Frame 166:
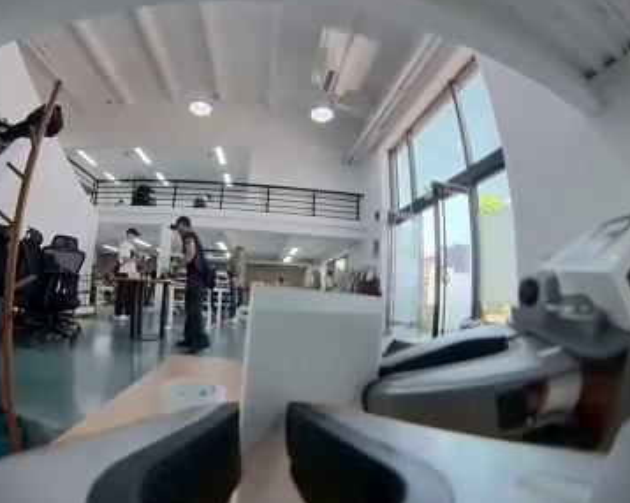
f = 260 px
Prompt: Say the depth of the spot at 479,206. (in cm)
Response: 379

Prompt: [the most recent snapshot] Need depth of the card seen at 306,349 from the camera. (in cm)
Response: 11

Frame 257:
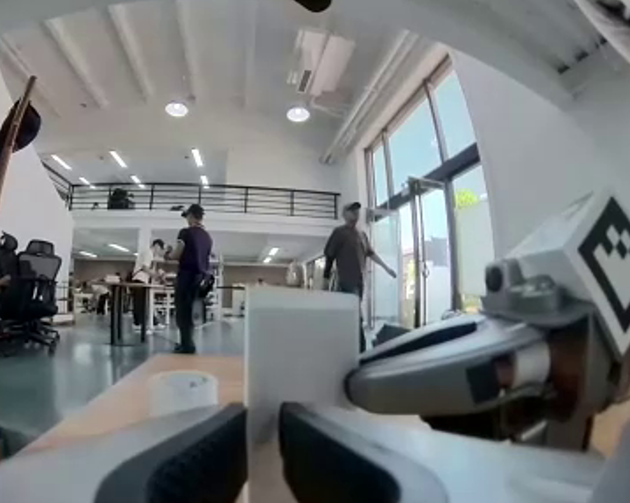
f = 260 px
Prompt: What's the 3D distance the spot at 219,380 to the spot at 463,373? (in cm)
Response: 55

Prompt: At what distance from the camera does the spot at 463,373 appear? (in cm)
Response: 12

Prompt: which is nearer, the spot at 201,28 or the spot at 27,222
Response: spot at 27,222

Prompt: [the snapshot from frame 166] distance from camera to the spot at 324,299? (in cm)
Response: 12

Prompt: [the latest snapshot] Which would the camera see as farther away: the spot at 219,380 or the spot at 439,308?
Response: spot at 439,308

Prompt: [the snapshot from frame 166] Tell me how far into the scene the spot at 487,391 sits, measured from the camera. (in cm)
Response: 10

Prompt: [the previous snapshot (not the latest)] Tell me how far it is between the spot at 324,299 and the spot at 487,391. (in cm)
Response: 9

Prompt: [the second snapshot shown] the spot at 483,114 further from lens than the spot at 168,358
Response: yes

